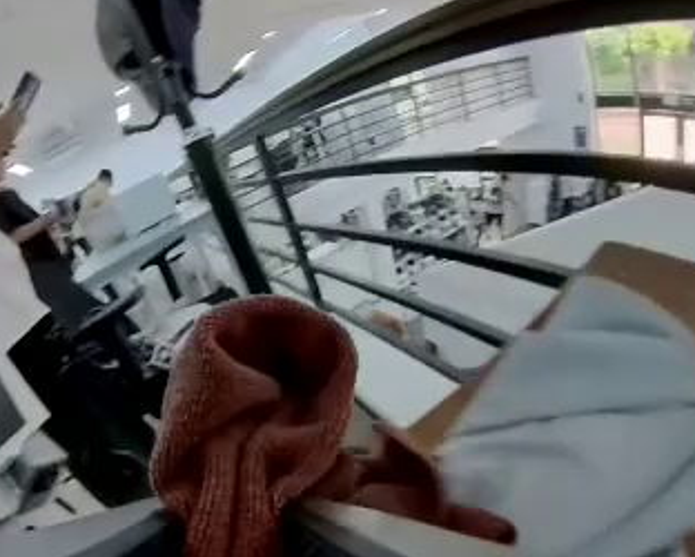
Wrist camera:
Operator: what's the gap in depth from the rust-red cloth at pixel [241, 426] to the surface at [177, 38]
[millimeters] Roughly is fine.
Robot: 323
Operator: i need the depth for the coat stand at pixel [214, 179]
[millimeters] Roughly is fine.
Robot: 529
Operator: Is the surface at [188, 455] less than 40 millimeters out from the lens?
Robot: No
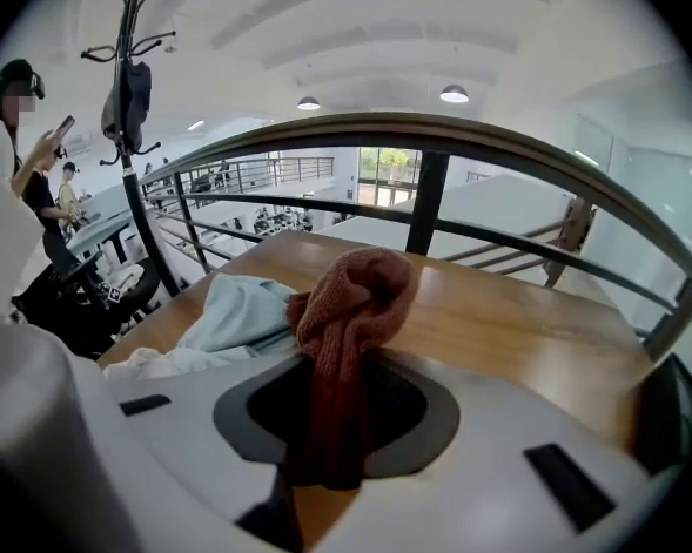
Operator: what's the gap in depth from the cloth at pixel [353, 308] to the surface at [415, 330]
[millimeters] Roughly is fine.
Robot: 121
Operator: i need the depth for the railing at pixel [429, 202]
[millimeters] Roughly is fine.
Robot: 371
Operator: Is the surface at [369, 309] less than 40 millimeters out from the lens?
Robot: No
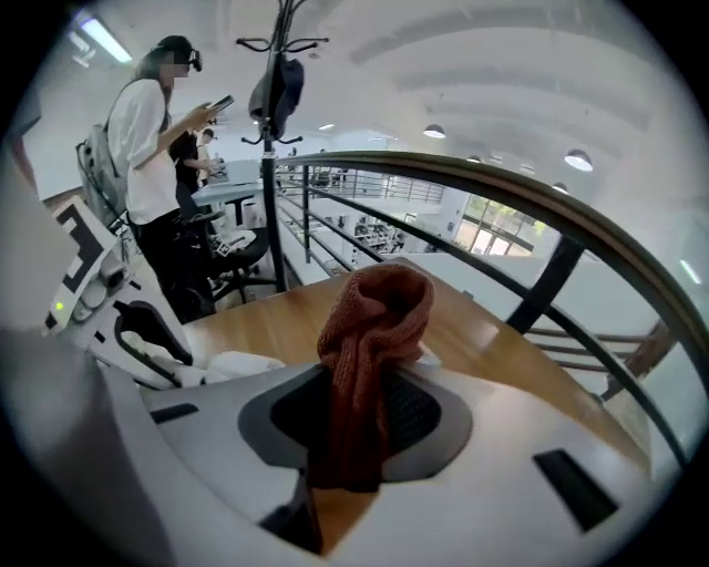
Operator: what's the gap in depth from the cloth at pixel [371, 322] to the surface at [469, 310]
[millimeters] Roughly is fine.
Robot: 212
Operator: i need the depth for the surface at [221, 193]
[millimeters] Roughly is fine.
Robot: 1095
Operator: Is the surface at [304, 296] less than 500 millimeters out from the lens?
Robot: Yes
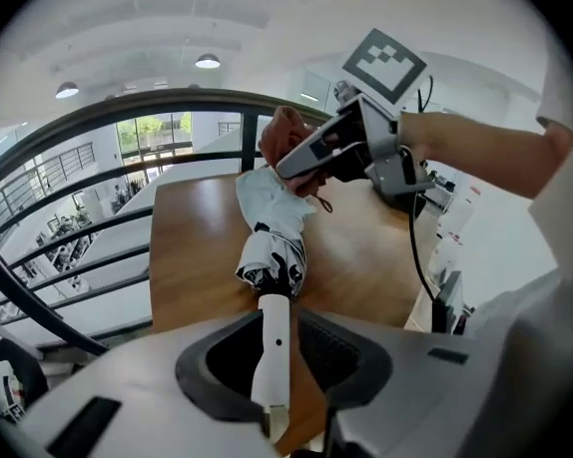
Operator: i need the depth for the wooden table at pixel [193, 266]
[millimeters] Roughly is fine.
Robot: 186
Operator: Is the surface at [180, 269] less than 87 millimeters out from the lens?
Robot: No
